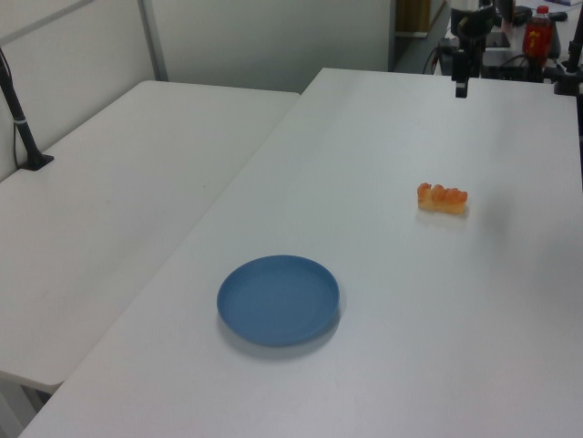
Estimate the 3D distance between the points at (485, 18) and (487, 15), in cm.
0.7
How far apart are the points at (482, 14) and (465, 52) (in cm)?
7.1
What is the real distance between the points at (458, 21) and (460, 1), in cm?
4.0
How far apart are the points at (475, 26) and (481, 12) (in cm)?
3.1
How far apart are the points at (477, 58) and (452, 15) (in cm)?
13.5
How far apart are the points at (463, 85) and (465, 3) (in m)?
0.153
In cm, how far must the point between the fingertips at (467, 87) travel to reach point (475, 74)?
4.5
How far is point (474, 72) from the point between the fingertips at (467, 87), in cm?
4.5
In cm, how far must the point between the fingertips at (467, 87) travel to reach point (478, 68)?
4.9
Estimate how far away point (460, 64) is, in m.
1.044
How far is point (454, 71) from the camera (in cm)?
105.4
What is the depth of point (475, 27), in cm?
102.4
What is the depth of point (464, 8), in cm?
100.2
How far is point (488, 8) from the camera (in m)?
1.029
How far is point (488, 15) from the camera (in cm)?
101.7
